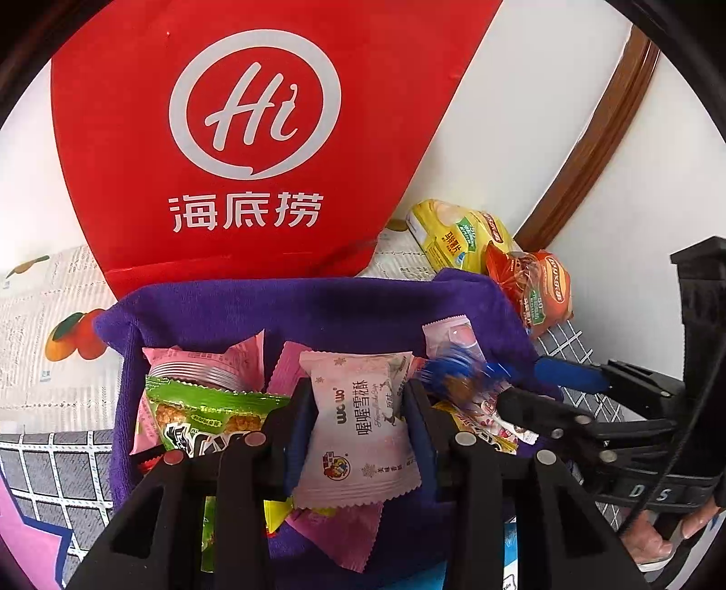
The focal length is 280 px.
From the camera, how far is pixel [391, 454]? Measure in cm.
9.7cm

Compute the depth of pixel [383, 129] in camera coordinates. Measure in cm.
13.3cm

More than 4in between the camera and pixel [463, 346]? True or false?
true

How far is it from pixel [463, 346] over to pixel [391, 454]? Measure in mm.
154mm

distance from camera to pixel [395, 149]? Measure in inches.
5.9in

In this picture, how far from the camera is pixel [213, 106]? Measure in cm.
8.9cm

